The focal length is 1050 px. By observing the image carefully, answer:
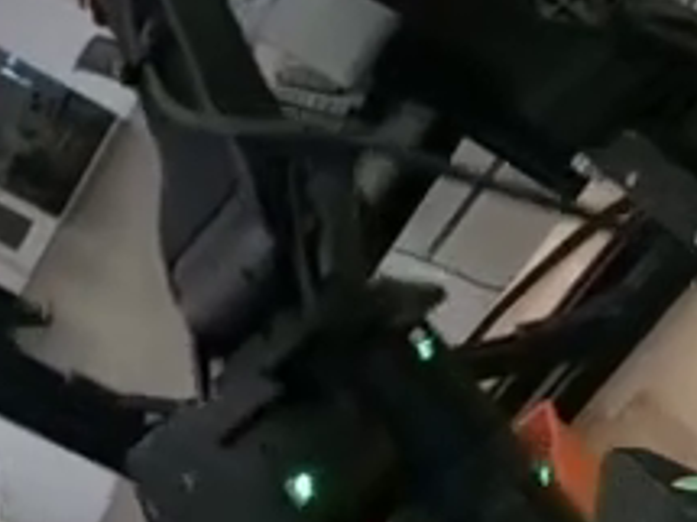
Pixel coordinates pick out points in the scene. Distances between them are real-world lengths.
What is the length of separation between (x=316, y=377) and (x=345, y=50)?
81.6 cm

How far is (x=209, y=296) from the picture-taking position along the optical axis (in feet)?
1.22

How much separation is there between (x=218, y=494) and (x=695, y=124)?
44.3cm

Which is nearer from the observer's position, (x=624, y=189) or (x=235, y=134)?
(x=235, y=134)

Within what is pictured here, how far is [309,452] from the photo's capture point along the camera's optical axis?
1.018ft

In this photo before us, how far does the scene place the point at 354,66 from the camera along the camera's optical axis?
3.504ft

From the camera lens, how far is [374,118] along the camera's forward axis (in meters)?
1.13

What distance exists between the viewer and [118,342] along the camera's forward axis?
5.01 metres

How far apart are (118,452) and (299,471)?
395mm

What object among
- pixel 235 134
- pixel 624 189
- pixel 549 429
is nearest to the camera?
pixel 235 134

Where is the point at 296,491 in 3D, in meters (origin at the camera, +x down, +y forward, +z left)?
(0.066, 0.298, 0.015)

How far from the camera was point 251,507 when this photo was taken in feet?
0.99

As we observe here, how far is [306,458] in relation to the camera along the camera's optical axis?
308 mm

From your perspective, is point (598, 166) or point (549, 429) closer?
point (549, 429)

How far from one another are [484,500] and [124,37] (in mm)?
236

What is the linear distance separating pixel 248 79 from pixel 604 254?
409 mm

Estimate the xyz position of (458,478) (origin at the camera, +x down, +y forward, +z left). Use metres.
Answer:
(0.069, 0.341, -0.034)

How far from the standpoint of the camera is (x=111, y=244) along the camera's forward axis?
4.99 meters

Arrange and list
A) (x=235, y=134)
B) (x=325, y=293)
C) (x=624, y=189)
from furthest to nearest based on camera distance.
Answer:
(x=624, y=189) → (x=235, y=134) → (x=325, y=293)

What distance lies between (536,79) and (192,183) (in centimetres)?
28.4

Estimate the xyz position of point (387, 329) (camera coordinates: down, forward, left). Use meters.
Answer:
(0.023, 0.356, -0.012)

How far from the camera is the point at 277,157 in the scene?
1.212 ft
